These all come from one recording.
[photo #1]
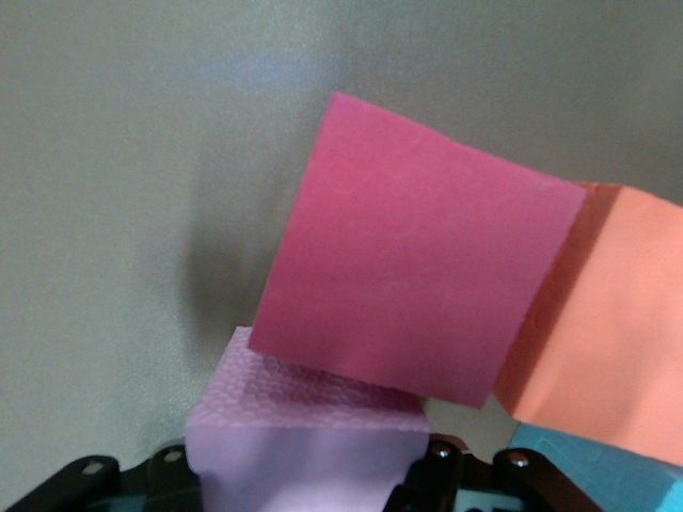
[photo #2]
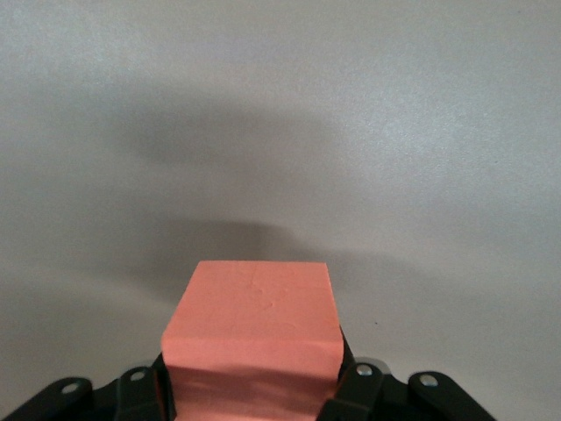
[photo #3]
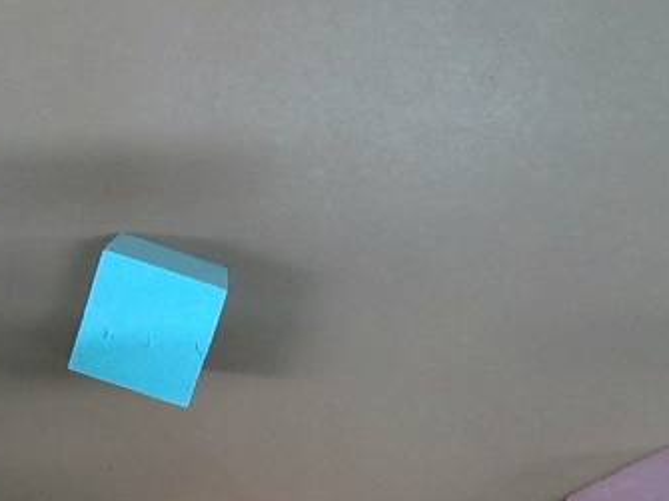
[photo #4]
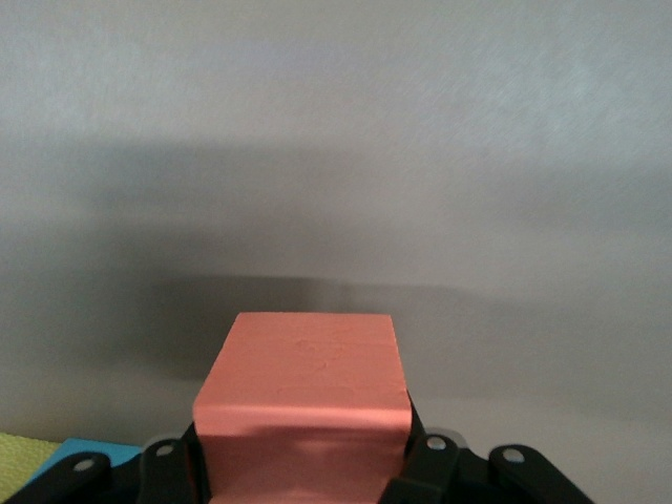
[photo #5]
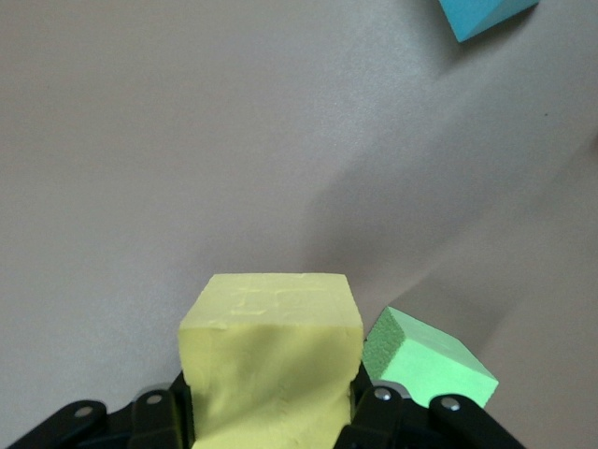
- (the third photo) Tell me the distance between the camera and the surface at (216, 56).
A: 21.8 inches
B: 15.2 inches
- B
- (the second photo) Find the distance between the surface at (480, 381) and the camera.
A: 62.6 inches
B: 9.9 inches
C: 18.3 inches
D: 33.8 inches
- B
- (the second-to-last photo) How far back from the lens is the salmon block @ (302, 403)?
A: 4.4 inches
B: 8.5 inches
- A
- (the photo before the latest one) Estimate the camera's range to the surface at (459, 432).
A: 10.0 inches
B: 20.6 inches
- A
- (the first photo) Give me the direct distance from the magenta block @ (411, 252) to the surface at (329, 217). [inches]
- 0.7 inches
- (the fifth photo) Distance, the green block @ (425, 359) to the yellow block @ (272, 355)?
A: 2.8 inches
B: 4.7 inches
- B
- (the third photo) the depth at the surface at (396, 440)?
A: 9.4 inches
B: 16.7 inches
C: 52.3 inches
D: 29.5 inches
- B
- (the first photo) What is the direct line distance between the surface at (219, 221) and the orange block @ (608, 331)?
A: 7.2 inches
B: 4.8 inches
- B
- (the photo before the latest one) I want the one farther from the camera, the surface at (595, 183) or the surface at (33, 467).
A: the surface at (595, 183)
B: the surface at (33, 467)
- B
